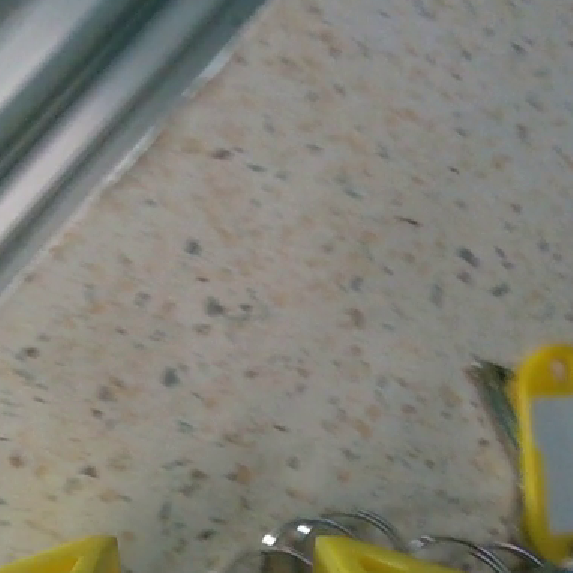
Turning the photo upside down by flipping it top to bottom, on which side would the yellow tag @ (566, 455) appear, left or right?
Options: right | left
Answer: right
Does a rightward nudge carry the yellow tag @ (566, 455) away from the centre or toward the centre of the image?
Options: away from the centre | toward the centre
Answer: away from the centre
